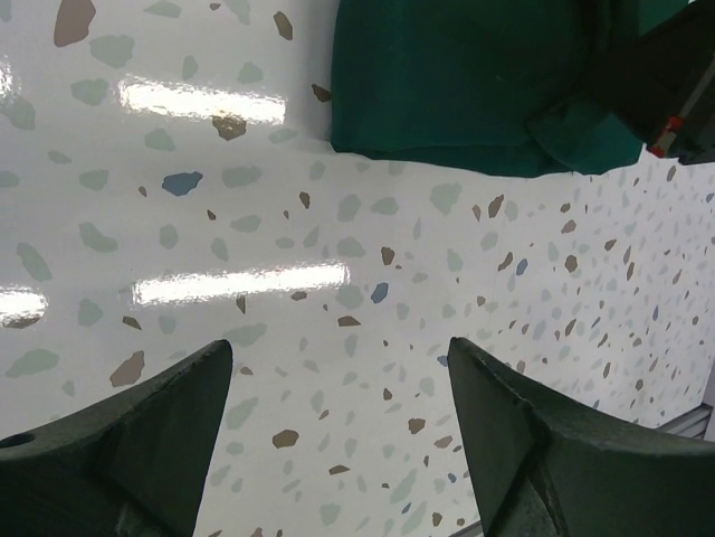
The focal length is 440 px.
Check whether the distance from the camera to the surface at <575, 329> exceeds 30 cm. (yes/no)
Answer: Yes.
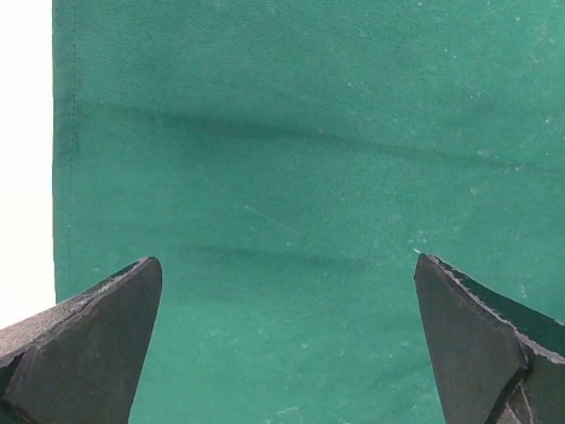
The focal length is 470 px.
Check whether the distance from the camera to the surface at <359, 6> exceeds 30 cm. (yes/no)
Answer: No.
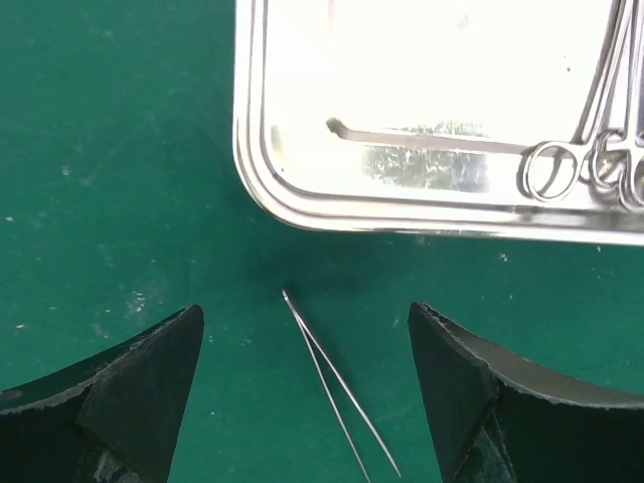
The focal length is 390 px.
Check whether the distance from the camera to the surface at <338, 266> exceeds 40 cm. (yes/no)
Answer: No.
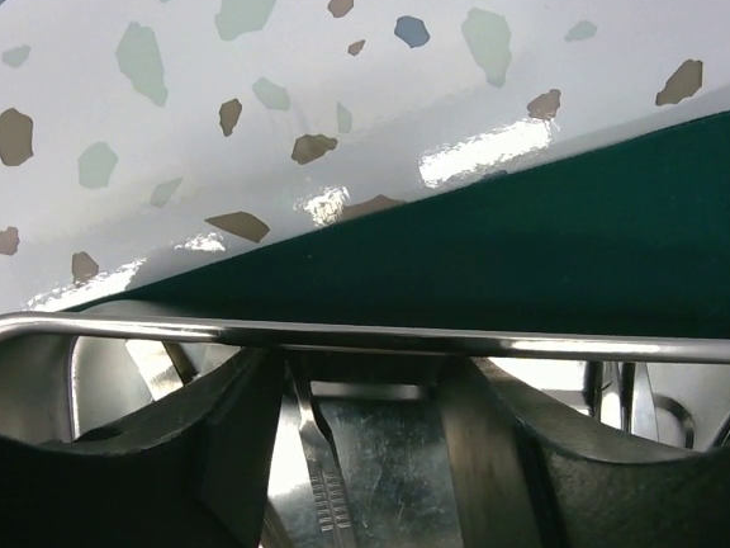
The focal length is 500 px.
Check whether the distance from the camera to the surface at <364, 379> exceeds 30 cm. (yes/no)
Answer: No.
